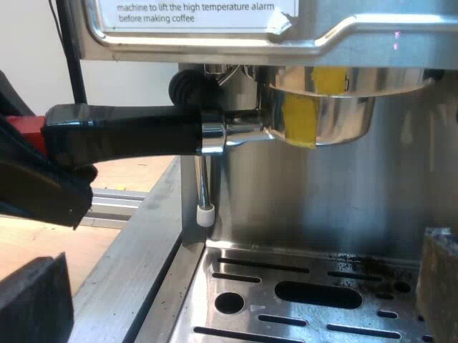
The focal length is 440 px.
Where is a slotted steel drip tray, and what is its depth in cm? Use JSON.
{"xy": [248, 296], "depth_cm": 29.0}
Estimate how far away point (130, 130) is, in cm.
21.3
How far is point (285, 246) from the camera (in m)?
0.33
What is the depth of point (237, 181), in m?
0.31
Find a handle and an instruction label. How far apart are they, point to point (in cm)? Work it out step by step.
Handle: pixel (83, 135), depth ≈ 20.7 cm
Instruction label: pixel (122, 16), depth ≈ 15.2 cm
Difference across the image ≈ 4.8 cm
Depth difference = 20.7 - 15.2 = 5.5 cm
Straight-line distance = √(difference across the image² + depth difference²) = √(4.8² + 5.5²) = 7.3 cm
